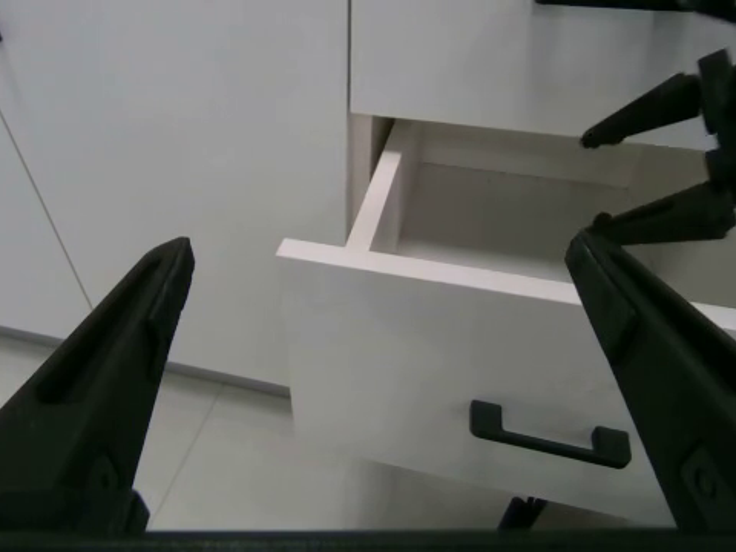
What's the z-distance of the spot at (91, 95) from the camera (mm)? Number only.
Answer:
485
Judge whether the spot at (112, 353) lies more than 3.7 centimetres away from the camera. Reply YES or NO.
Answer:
YES
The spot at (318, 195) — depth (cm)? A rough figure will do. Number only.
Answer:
50
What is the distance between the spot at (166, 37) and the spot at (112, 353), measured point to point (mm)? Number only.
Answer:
432
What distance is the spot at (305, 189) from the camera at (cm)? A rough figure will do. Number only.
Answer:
50
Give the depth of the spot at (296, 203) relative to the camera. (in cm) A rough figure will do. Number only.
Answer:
51
